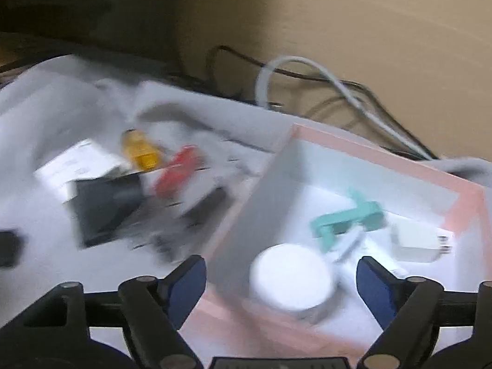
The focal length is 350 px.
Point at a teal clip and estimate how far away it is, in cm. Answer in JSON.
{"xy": [366, 213], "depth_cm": 29.4}
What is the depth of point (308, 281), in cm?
20.4
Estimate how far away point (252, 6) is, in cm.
41.6
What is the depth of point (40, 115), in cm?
32.0
